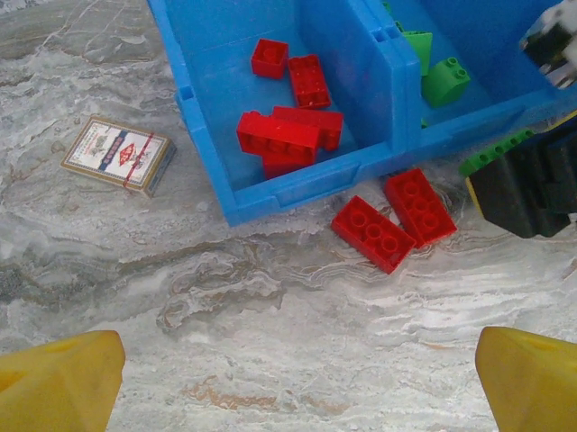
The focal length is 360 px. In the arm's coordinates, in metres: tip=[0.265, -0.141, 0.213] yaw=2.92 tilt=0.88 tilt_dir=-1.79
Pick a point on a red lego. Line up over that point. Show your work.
Red lego: pixel (419, 209)
Going straight down, the gripper lands at: (300, 369)
Error right in the picture ≈ 0.104 m
Error up in the picture ≈ 0.127 m
Picture right, in the arm's axes = (cos(yaw), sin(yaw)) = (cos(2.92), sin(2.92)) = (-0.976, 0.220)
Picture up, in the arm's axes = (-sin(yaw), cos(yaw)) = (-0.220, -0.976)
Move = error right * picture right + error up * picture up = 0.104 * (-0.976, 0.220) + 0.127 * (-0.220, -0.976) = (-0.129, -0.101) m
New position = tip + move = (0.265, -0.141) + (-0.129, -0.101) = (0.136, -0.242) m
Length of the move = sqrt((-0.129)^2 + (-0.101)^2) = 0.164 m
Already lined up (within 0.02 m)? 0.164 >= 0.02, so no
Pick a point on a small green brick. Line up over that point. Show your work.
Small green brick: pixel (445, 83)
Going straight down, the gripper lands at: (300, 369)
Error right in the picture ≈ 0.143 m
Error up in the picture ≈ 0.254 m
Picture right, in the arm's axes = (cos(yaw), sin(yaw)) = (cos(2.92), sin(2.92)) = (-0.976, 0.220)
Picture up, in the arm's axes = (-sin(yaw), cos(yaw)) = (-0.220, -0.976)
Move = error right * picture right + error up * picture up = 0.143 * (-0.976, 0.220) + 0.254 * (-0.220, -0.976) = (-0.195, -0.216) m
New position = tip + move = (0.265, -0.141) + (-0.195, -0.216) = (0.070, -0.357) m
Length of the move = sqrt((-0.195)^2 + (-0.216)^2) = 0.291 m
Already lined up (within 0.02 m)? 0.291 >= 0.02, so no
